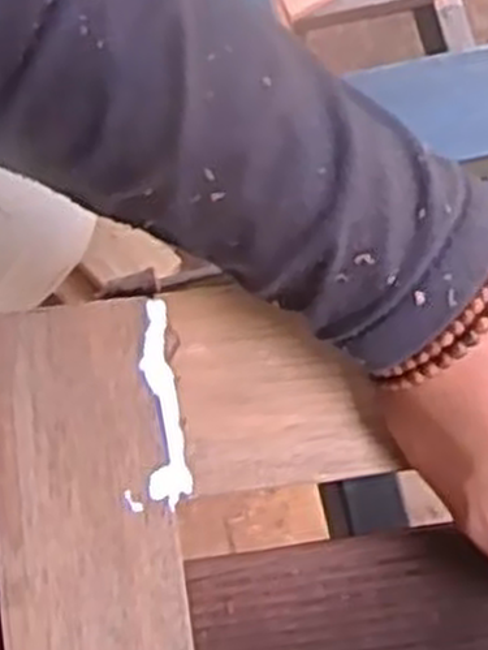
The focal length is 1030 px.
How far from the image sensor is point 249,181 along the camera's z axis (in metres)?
0.289

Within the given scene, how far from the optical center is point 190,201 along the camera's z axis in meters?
0.294

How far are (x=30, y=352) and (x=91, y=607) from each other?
0.284 feet

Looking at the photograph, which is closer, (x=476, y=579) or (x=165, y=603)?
(x=165, y=603)

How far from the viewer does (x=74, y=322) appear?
348 millimetres

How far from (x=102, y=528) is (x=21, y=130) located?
130 millimetres

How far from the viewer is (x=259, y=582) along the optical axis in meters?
0.371

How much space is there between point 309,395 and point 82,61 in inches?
5.33

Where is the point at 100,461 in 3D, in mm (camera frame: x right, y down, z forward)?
(-48, 45, 340)

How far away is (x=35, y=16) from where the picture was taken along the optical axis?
0.269 meters

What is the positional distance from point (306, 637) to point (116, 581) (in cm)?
7.9

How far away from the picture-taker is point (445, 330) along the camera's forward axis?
0.305 metres

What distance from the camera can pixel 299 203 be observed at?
0.954 feet

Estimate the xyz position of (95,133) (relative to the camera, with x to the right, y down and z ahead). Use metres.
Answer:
(-0.042, -0.054, 0.289)

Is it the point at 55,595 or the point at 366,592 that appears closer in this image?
the point at 55,595

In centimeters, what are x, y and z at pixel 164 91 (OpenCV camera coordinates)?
(-2.2, -6.3, 28.0)

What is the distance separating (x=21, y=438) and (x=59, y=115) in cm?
11.3

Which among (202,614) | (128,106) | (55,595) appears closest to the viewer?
(128,106)

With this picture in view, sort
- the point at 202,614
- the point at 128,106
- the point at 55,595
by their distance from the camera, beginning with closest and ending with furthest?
the point at 128,106
the point at 55,595
the point at 202,614

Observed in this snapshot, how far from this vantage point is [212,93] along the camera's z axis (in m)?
0.282

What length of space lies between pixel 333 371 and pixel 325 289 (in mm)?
54

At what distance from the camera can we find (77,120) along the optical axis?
0.288 metres
